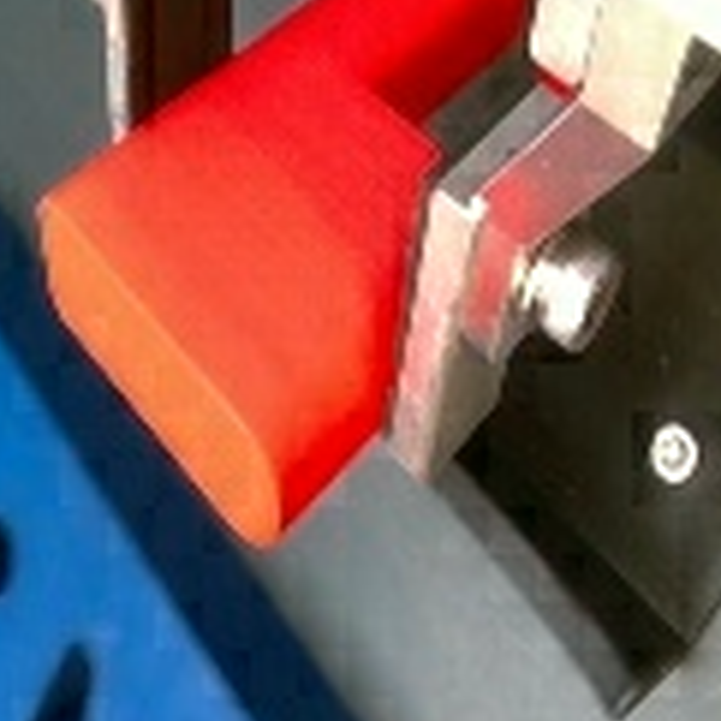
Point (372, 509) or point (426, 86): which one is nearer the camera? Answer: Point (426, 86) is closer.
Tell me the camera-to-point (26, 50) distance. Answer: That's 33.8 centimetres.
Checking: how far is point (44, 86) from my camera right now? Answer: 33.3 centimetres.
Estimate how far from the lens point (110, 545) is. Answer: About 24.1 centimetres from the camera.
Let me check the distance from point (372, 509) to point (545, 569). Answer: That's roughly 8.7 centimetres.
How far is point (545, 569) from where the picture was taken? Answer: 18.3 centimetres from the camera.
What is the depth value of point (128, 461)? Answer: 27.0 centimetres.
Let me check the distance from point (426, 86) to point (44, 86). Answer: Best guess: 19.8 centimetres.
